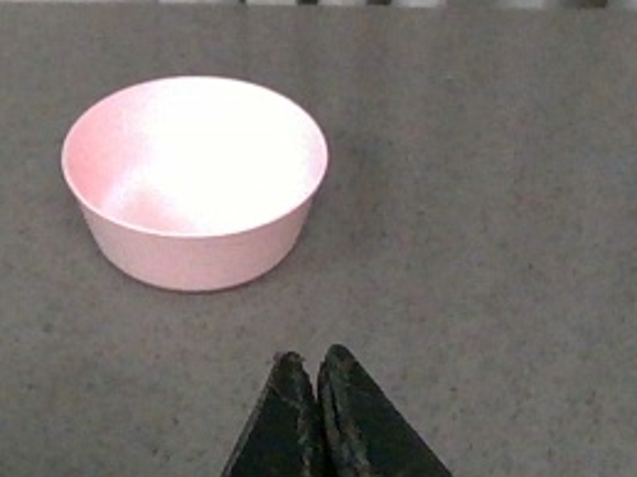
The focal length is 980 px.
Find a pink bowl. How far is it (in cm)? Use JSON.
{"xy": [195, 170], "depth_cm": 50.5}
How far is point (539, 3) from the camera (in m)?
0.681
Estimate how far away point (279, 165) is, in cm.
48.2
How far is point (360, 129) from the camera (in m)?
0.556
